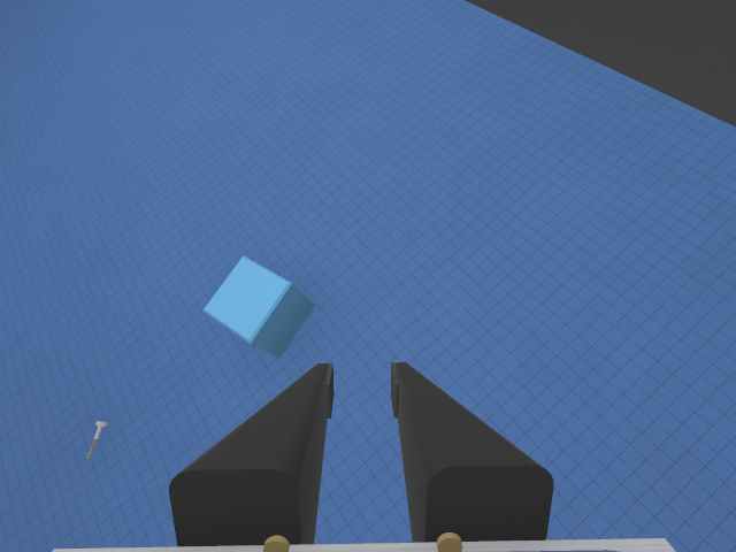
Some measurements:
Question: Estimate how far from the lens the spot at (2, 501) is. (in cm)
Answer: 27.1 cm

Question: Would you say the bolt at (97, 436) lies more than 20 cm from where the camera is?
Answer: yes

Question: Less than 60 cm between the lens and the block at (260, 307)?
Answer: yes

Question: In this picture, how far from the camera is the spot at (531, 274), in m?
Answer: 0.248 m

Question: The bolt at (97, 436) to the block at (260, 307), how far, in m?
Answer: 0.157 m

